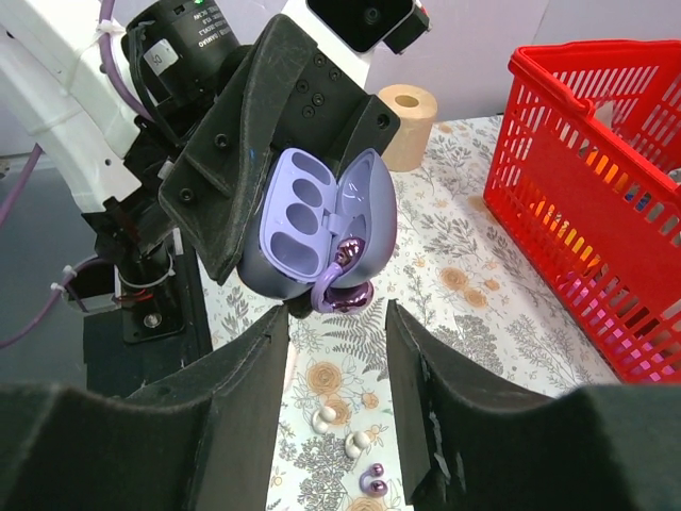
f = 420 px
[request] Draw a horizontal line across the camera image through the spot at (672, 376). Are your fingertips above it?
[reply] yes
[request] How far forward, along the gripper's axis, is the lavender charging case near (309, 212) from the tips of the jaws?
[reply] roughly 1.1 inches
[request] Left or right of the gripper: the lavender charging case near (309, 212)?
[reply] left
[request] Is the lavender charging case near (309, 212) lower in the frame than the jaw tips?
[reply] no
